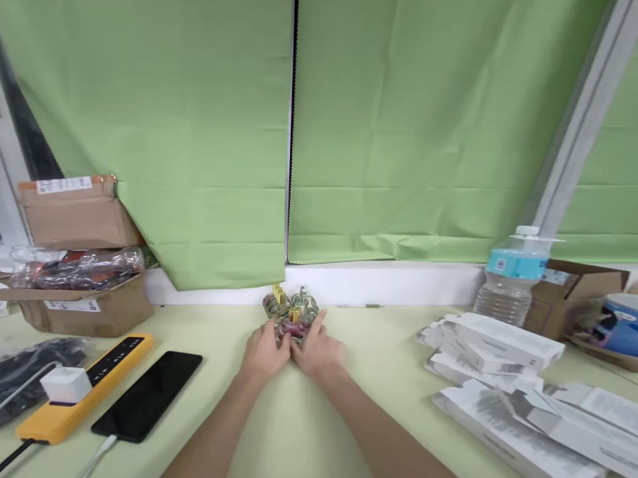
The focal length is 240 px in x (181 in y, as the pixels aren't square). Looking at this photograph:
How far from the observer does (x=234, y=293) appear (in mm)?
694

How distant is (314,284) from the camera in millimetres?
659

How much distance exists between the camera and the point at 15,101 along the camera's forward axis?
44.0 cm

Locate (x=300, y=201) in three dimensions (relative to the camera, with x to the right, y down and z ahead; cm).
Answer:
(-5.3, -13.6, 66.9)

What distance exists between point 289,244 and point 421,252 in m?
0.416

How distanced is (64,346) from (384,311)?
2.338 ft

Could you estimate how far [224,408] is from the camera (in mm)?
295

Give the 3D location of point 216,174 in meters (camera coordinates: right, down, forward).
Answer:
(-0.251, -0.208, 0.555)

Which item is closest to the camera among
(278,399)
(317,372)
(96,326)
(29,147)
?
(278,399)

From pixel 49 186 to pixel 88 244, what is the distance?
0.628 ft

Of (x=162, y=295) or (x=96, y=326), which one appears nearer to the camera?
(x=96, y=326)

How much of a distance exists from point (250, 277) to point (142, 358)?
1.005ft

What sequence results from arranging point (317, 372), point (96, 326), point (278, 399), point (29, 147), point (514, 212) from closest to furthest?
point (278, 399)
point (317, 372)
point (96, 326)
point (29, 147)
point (514, 212)

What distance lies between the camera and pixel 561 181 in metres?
0.758

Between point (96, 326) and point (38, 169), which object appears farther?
point (38, 169)

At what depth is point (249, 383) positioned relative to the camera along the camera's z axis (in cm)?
33.7

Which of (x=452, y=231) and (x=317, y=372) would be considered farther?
(x=452, y=231)

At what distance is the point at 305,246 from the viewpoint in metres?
0.738

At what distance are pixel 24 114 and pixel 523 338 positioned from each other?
119.6cm

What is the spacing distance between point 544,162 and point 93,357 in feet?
4.004

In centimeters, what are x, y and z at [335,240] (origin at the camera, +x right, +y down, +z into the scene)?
(4.5, 0.6, 75.2)

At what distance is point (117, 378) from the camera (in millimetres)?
335

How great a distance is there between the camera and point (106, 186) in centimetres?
45.7
